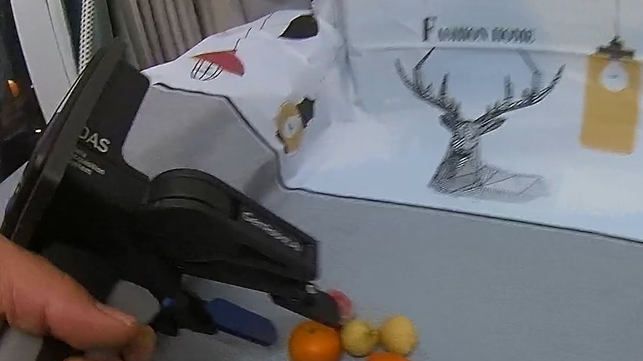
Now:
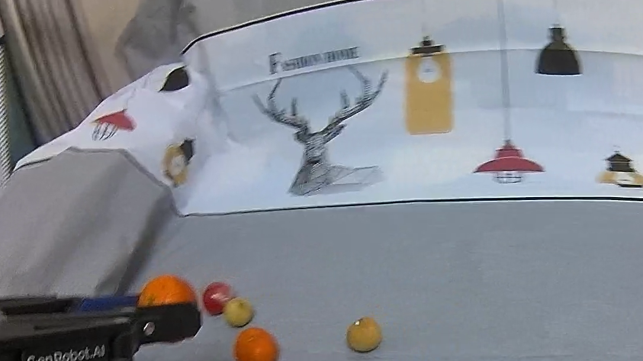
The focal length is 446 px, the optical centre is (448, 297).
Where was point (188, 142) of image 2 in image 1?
[308, 102]
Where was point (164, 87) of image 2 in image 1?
[286, 33]
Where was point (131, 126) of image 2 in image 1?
[239, 70]
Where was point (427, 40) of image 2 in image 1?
[617, 41]
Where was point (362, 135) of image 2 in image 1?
[525, 136]
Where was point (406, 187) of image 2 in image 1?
[576, 211]
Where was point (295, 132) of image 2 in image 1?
[441, 114]
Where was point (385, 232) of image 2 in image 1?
[554, 267]
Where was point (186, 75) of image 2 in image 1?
[315, 24]
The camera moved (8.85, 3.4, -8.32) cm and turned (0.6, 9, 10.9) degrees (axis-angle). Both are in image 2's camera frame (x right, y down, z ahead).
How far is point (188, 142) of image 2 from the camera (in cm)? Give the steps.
Match in image 1: (308, 102)
Lens distortion: too large to triangulate
Depth ≈ 51.4 cm
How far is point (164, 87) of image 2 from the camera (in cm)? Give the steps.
Match in image 1: (286, 33)
Lens distortion: too large to triangulate
Depth ≈ 51.6 cm
